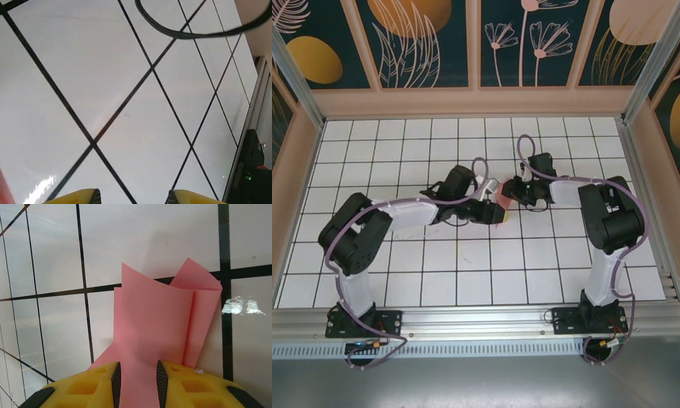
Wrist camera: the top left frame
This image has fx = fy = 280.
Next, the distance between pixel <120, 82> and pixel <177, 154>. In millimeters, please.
102 millimeters
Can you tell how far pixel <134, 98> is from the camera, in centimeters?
23.4 centimeters
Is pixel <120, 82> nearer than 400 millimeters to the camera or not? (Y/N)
Y
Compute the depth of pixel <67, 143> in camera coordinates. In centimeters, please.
17.6 centimeters
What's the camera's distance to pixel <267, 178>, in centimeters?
36.7 centimeters
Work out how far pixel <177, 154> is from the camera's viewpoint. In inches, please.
10.9 inches
